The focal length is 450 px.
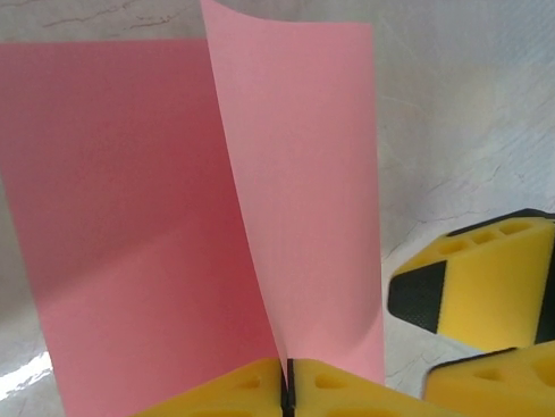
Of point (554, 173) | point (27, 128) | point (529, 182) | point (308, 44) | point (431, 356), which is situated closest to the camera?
point (27, 128)

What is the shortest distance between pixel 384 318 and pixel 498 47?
0.161 meters

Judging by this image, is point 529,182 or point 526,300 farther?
point 529,182

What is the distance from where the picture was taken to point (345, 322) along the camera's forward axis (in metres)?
0.193

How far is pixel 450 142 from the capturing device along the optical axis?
22.5 centimetres

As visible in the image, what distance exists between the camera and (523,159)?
1.005ft

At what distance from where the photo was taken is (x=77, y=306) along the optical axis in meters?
0.108

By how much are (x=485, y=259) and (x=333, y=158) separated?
65mm

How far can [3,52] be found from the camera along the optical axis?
8.8 cm

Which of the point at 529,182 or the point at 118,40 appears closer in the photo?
the point at 118,40

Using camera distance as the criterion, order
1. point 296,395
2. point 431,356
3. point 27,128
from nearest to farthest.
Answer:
point 296,395
point 27,128
point 431,356

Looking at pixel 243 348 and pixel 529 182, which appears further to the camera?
pixel 529 182

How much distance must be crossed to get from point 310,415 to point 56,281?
2.71 inches

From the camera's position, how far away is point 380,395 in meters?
0.072

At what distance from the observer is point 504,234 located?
162mm

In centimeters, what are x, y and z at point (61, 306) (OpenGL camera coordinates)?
(-5.1, -2.3, -10.6)

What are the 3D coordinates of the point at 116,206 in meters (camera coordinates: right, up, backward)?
(-0.040, 0.001, -0.110)

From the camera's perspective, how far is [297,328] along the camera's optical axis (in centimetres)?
17.2

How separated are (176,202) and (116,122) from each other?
0.088ft

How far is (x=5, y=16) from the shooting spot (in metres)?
0.087

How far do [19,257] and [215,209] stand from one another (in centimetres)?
5.2

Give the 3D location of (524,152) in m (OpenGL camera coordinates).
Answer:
(0.172, 0.039, -0.305)

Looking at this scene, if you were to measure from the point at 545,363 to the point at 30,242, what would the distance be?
11.6 cm
